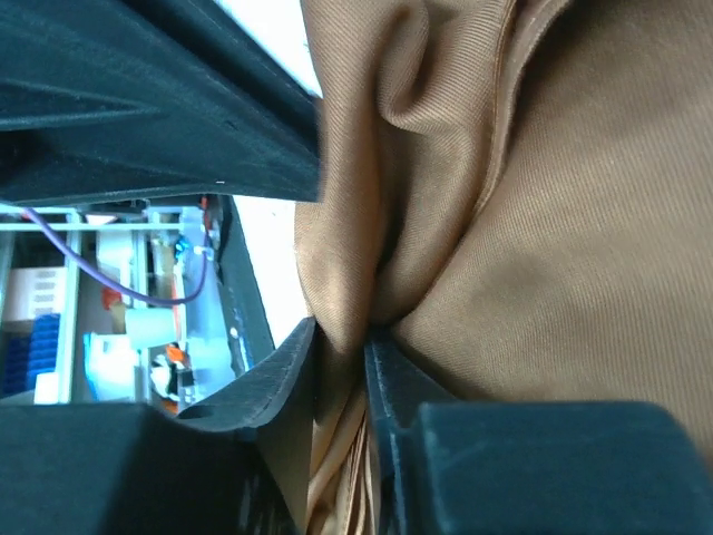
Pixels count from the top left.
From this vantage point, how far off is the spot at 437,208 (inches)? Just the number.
3.8
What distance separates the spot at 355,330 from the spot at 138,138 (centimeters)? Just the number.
6.7
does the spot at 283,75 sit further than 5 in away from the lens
No
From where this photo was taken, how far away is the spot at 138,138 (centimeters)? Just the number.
9.0
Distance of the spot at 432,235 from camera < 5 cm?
No
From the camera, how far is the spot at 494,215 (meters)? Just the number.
0.093
